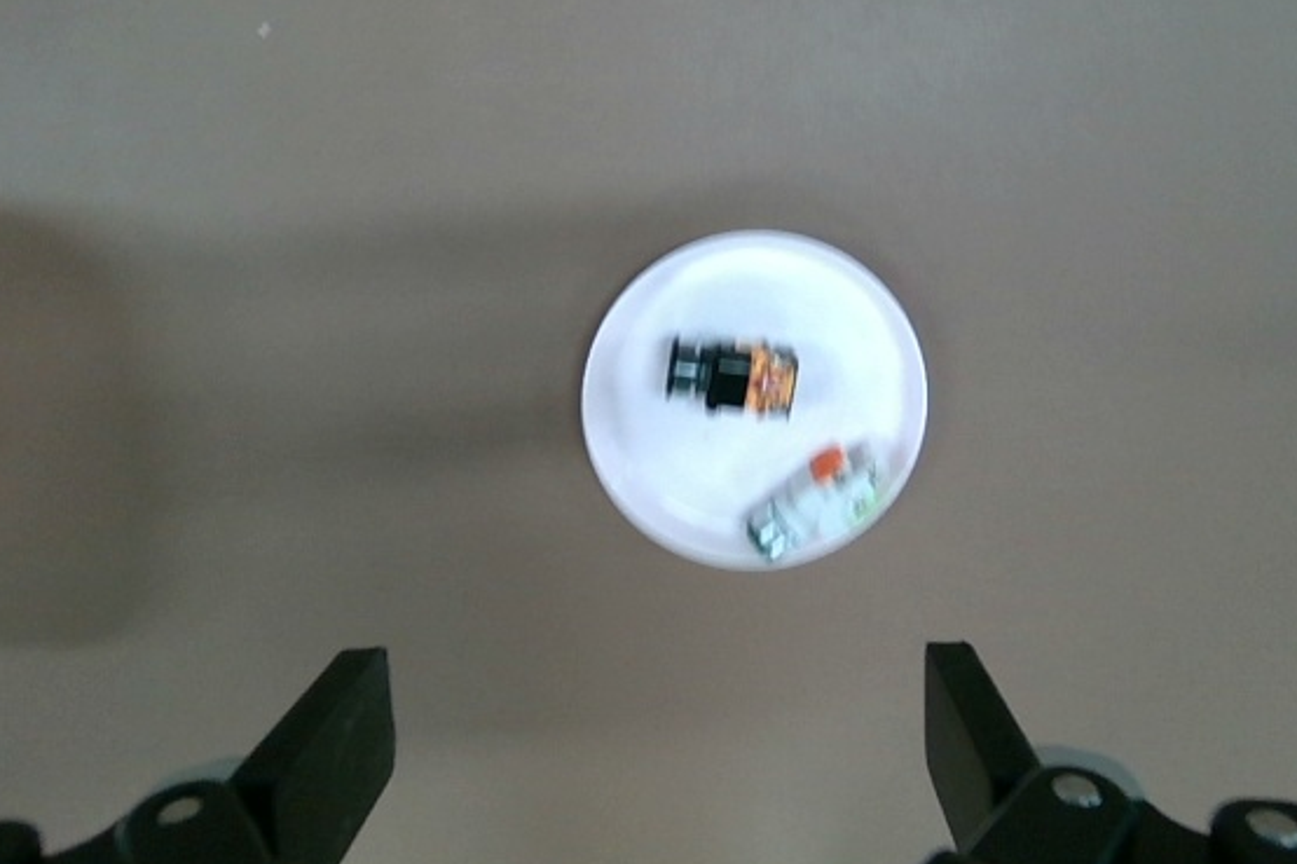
The width across the plate works out to 0.187 meters.
